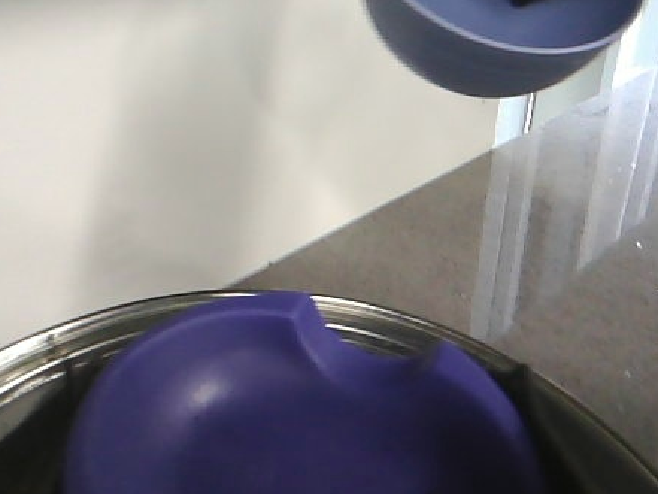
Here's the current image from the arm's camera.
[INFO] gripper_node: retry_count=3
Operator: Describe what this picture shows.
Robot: A rounded purple-blue object with a notched edge sits in front of a shiny metal rim, with a blue bowl-shaped object above and a speckled grey-brown surface against a pale wall behind.
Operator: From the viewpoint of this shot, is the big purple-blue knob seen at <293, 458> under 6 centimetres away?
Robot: no
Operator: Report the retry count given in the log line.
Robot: The retry count is 3.
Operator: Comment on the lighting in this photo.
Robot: Bright light from the upper right reflects off the glossy surface.
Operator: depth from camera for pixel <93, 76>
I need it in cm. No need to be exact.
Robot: 44 centimetres
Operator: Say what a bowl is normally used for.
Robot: Holding food or liquids
